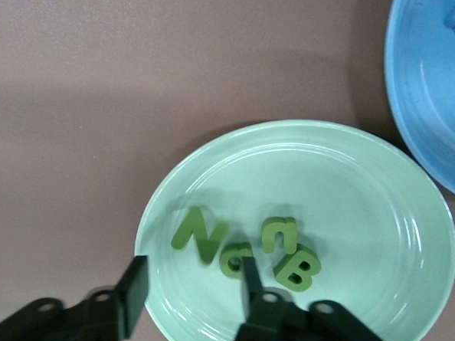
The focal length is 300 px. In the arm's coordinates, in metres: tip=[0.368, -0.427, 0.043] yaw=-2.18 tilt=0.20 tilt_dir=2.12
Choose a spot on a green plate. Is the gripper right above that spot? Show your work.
Green plate: pixel (368, 211)
Where the gripper would land: (202, 244)
Offset right in the picture ≈ 0.110 m
Offset up in the picture ≈ 0.024 m
Picture right, in the arm's axes = (cos(yaw), sin(yaw)) = (cos(-2.18), sin(-2.18)) = (-0.572, -0.820)
Picture up, in the arm's axes = (-sin(yaw), cos(yaw)) = (0.820, -0.572)
Move = offset right × picture right + offset up × picture up = 0.110 × (-0.572, -0.820) + 0.024 × (0.820, -0.572) = (-0.043, -0.104) m
Target = tip + move = (0.368, -0.427) + (-0.043, -0.104) = (0.325, -0.531) m
Distance to move = √((-0.043)² + (-0.104)²) = 0.113 m
Lined up (within 0.02 m)? 0.113 ≥ 0.02, so no
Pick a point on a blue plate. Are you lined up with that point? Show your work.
Blue plate: pixel (420, 44)
Where the gripper would land: (202, 244)
Offset right in the picture ≈ 0.122 m
Offset up in the picture ≈ 0.123 m
Picture right, in the arm's axes = (cos(yaw), sin(yaw)) = (cos(-2.18), sin(-2.18)) = (-0.572, -0.820)
Picture up, in the arm's axes = (-sin(yaw), cos(yaw)) = (0.820, -0.572)
Move = offset right × picture right + offset up × picture up = 0.122 × (-0.572, -0.820) + 0.123 × (0.820, -0.572) = (0.031, -0.170) m
Target = tip + move = (0.368, -0.427) + (0.031, -0.170) = (0.399, -0.597) m
Distance to move = √(0.031² + (-0.170)²) = 0.173 m
Lined up (within 0.02 m)? 0.173 ≥ 0.02, so no
